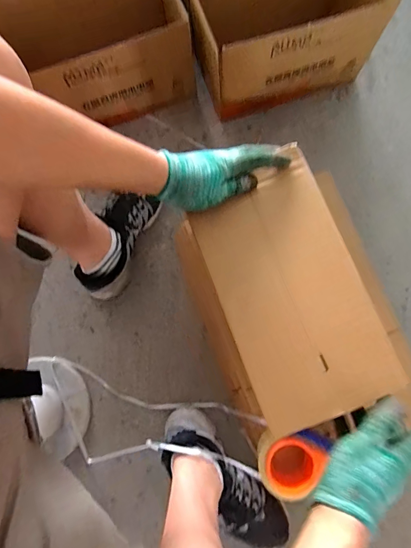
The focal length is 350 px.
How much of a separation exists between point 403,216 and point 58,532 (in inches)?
31.03

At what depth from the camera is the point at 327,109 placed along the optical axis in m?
0.771

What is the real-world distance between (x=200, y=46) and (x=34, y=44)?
35.9cm

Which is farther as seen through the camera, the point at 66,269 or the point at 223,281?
the point at 66,269

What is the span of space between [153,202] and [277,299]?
1.254ft

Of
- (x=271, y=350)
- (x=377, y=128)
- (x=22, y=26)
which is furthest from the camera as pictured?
(x=377, y=128)

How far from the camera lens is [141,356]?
2.449 ft

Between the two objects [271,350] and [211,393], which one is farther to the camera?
[211,393]

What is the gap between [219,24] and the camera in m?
0.712

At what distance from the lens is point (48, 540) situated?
384 mm

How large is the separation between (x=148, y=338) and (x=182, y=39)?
1.916 feet

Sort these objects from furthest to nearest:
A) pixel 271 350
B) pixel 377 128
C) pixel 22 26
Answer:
pixel 377 128
pixel 22 26
pixel 271 350

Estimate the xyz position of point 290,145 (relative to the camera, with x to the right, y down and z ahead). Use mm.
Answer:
(116, -174, 459)

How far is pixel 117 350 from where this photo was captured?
2.445 ft

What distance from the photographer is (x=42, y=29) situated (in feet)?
2.302

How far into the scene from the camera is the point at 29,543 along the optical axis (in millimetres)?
373

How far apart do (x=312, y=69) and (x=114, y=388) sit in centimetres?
76.4

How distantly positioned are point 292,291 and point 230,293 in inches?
3.16

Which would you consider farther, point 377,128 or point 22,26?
point 377,128

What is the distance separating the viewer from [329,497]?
13.51 inches

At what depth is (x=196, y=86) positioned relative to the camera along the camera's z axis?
0.757 meters

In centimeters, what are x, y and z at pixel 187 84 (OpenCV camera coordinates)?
(-3.8, -41.7, 74.5)

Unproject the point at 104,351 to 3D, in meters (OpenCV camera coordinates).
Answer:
(-0.206, 0.156, 0.743)
